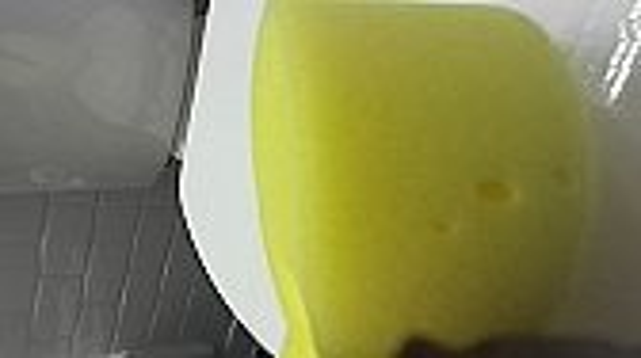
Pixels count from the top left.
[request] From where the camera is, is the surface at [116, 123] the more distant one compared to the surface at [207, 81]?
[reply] Yes
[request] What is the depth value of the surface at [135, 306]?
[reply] 77.1 cm
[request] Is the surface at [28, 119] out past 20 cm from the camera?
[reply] Yes
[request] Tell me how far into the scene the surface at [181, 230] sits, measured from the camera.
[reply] 76.5 cm
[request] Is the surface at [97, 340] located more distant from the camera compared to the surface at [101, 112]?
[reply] Yes
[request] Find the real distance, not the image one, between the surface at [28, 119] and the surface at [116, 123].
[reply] 8.9 cm
